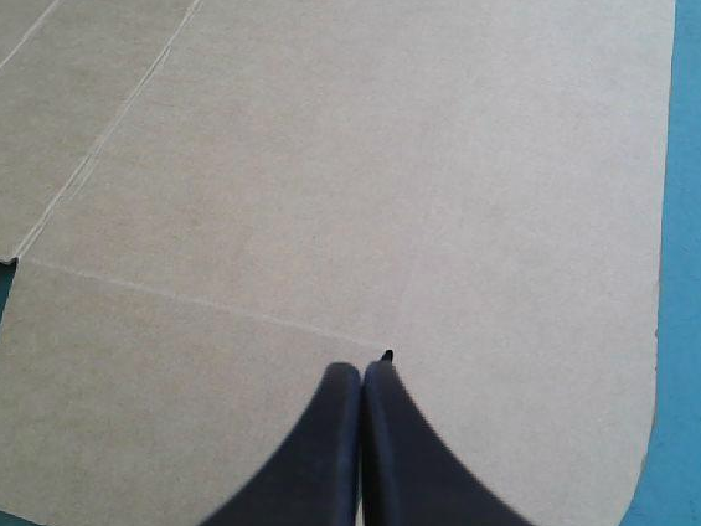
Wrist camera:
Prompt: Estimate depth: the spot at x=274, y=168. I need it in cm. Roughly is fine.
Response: 31 centimeters

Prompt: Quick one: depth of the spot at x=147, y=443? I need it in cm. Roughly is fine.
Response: 24 centimeters

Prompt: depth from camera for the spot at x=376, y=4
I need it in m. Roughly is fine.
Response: 0.38 meters

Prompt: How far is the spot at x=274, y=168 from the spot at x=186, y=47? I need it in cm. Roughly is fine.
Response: 11 centimeters

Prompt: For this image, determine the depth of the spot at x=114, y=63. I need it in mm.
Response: 359 millimeters

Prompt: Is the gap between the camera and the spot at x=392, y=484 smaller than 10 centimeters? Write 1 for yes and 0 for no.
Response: 1

